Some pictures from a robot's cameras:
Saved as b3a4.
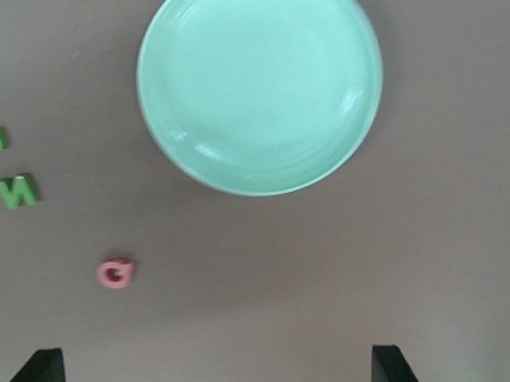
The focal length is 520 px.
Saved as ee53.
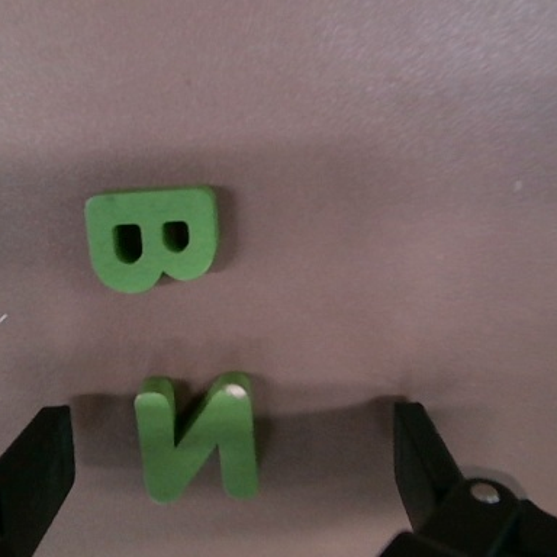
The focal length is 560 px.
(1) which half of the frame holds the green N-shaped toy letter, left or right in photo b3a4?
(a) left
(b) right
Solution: (a) left
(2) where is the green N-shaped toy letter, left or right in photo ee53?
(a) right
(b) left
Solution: (b) left
